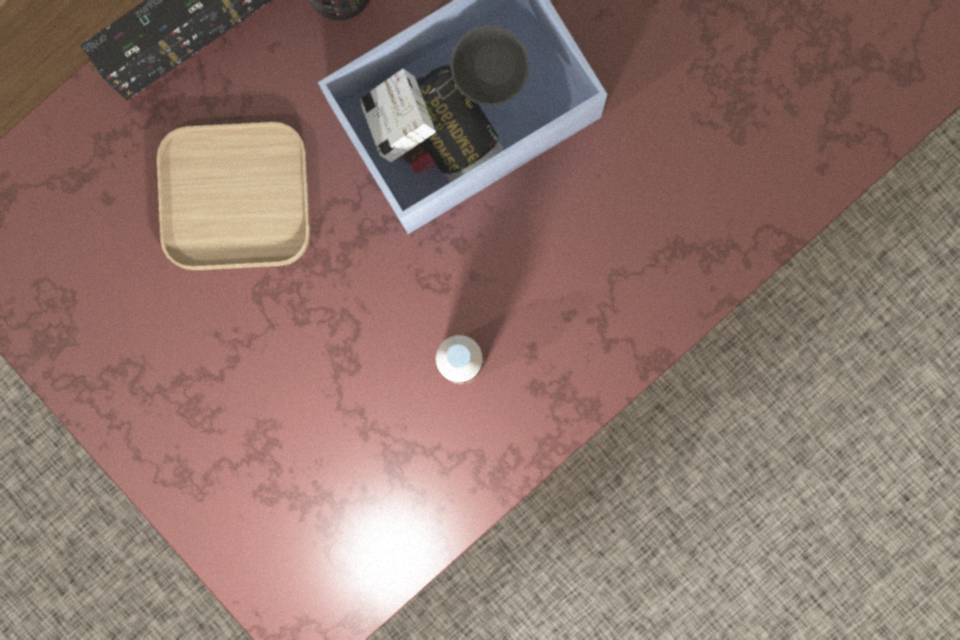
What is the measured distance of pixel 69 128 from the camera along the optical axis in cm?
339.3

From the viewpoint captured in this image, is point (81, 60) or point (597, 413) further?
point (81, 60)

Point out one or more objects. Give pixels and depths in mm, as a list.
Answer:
- tray (233, 196): 3383 mm
- bowl (489, 65): 3247 mm

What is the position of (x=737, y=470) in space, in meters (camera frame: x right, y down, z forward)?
(0.421, 0.246, 4.154)

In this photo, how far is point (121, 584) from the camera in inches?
163.68

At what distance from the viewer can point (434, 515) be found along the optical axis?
3.360m

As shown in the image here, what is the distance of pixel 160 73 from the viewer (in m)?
3.373

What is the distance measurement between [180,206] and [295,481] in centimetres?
39.7

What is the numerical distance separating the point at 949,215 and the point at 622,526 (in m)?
0.740

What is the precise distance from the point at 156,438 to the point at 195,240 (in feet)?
0.879

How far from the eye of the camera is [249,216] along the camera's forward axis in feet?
11.093

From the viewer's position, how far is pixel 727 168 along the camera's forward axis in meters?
3.379

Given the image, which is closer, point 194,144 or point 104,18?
point 194,144

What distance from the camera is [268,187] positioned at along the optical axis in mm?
3383

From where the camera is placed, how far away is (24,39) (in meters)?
3.703

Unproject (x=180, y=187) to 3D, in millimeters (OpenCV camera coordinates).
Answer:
(-399, -176, 3384)

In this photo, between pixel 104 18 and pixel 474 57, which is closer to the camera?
pixel 474 57

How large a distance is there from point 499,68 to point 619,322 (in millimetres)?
383
